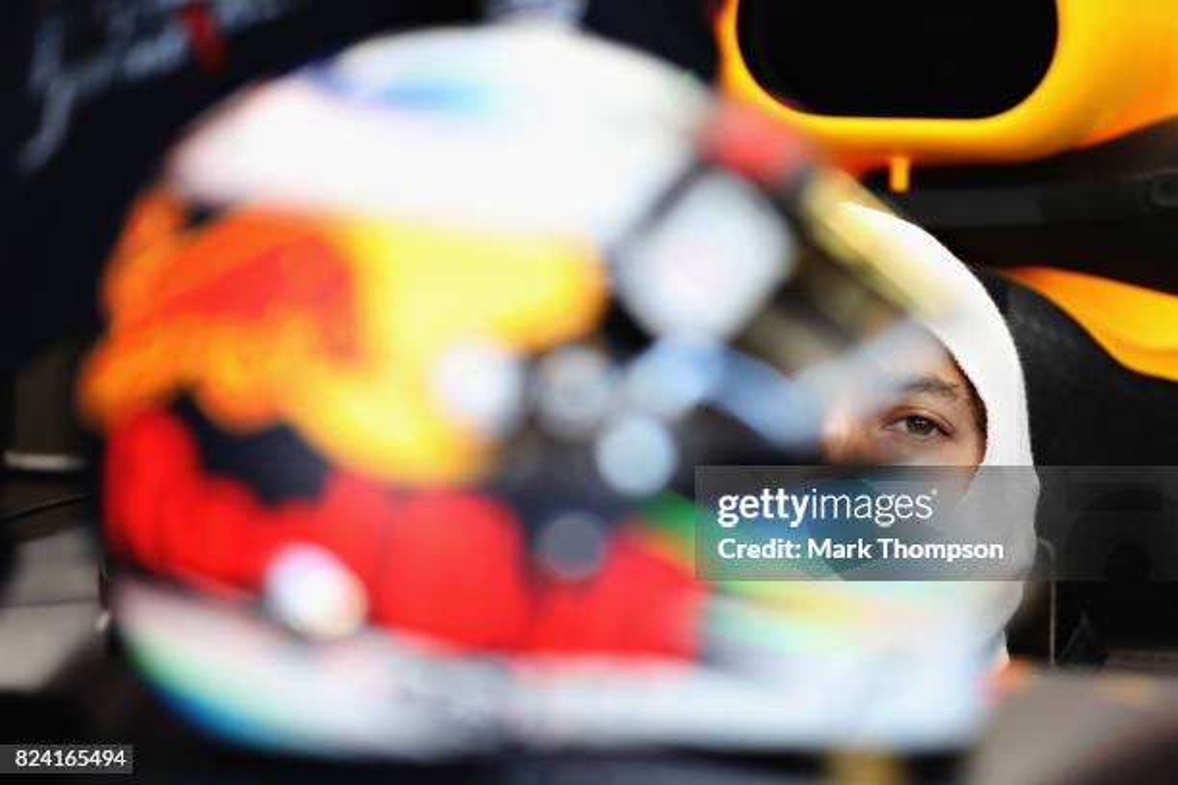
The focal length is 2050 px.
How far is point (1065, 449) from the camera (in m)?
1.06
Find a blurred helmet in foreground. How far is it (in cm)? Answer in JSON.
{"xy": [482, 410], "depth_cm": 85.1}
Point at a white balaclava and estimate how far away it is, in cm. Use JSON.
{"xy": [994, 393], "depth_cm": 96.1}
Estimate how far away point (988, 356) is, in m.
0.97
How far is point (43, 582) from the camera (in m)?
1.08
